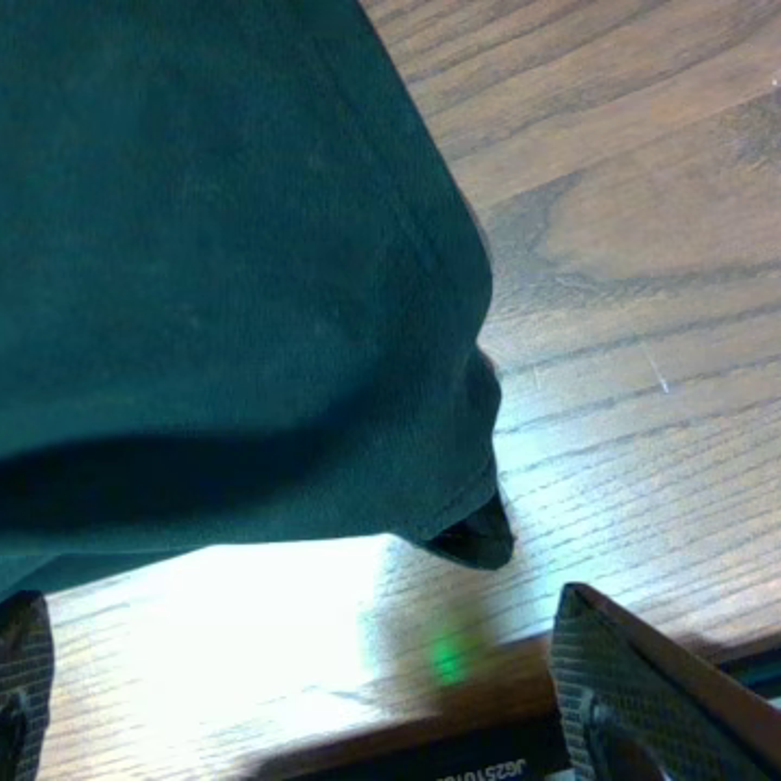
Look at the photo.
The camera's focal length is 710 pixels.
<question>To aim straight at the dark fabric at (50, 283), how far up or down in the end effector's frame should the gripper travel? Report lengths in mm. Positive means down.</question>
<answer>-16</answer>
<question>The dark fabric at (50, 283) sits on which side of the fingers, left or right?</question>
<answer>left</answer>
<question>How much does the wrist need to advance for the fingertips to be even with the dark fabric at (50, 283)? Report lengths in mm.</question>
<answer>117</answer>
